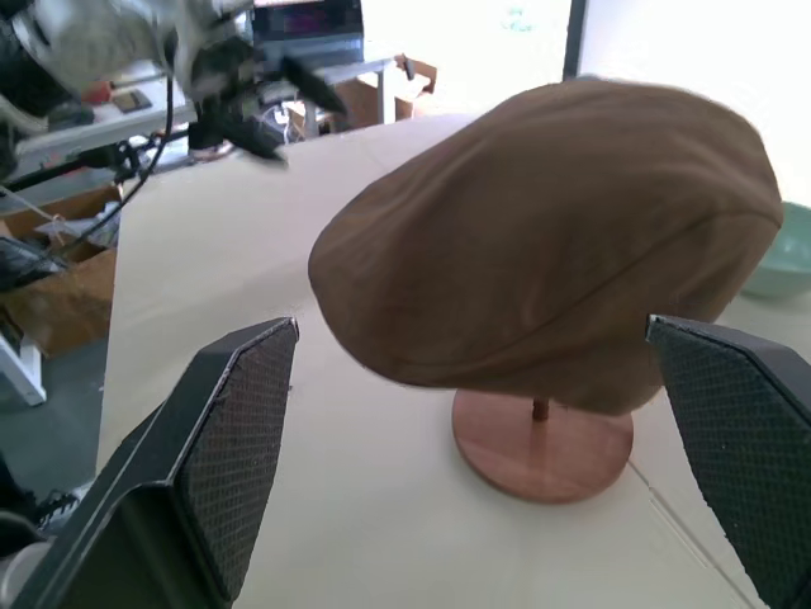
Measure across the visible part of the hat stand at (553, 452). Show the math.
Real size ≈ 12.1 cm
Edge pixels: (455, 438), (625, 463)
Size in pixels = sqrt((625 - 455)^2 + (463 - 438)^2) = 172 px
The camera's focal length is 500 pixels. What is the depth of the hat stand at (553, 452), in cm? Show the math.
Depth = focal length * real size / size in pixels = 500 * 12.1 / 172 = 35.2 cm
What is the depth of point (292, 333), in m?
0.10
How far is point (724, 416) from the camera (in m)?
0.08
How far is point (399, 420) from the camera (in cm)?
39.5
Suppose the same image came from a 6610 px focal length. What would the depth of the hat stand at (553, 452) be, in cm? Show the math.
Depth = focal length * real size / size in pixels = 6610 * 12.1 / 172 = 465.0 cm
